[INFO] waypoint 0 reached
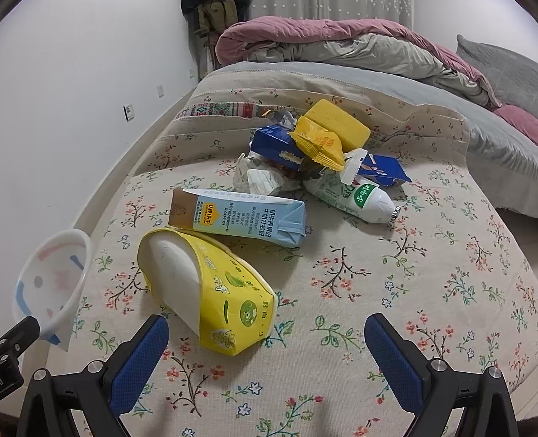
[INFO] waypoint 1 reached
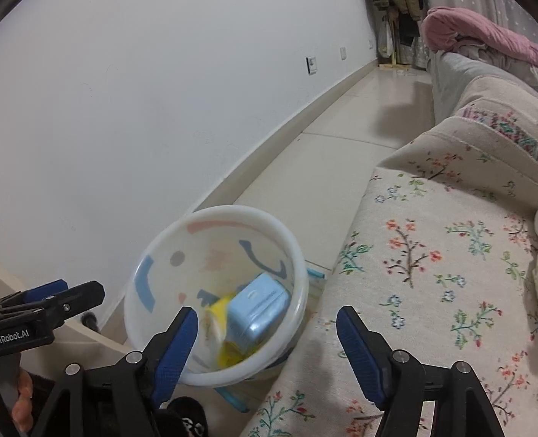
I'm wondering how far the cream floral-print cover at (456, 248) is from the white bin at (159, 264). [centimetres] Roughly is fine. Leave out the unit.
30
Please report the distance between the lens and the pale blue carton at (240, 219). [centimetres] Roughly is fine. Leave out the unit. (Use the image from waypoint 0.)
19
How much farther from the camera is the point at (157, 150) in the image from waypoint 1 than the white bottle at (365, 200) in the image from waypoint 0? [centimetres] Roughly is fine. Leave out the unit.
27
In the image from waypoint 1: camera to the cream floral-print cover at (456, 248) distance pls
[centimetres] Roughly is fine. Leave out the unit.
15
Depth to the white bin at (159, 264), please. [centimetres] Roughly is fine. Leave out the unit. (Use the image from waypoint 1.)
25
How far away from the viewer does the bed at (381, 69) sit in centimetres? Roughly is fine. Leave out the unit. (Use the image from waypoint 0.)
88
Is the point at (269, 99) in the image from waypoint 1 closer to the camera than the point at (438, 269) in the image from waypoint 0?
No
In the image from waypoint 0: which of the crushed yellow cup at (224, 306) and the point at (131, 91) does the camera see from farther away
point at (131, 91)
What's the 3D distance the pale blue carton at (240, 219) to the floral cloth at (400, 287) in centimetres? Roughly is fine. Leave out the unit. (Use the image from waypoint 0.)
15
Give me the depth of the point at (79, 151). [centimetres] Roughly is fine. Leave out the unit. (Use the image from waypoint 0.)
66
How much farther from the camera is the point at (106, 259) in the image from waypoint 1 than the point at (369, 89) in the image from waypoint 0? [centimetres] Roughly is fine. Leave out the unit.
13
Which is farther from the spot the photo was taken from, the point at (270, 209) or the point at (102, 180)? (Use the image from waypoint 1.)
point at (270, 209)
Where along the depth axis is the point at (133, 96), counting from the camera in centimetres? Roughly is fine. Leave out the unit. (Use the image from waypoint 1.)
41
